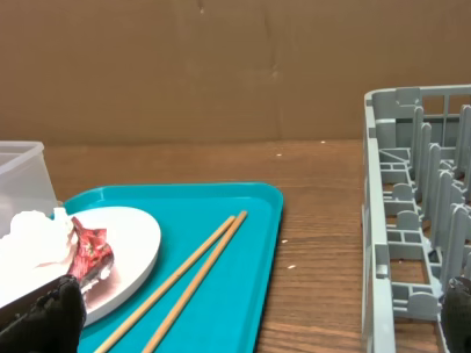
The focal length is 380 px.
- How far must you still advance to be level with the plate at (0, 286)?
- 21.6cm
- Which way must you shift to be aligned with the plate at (0, 286): left or right?
- left
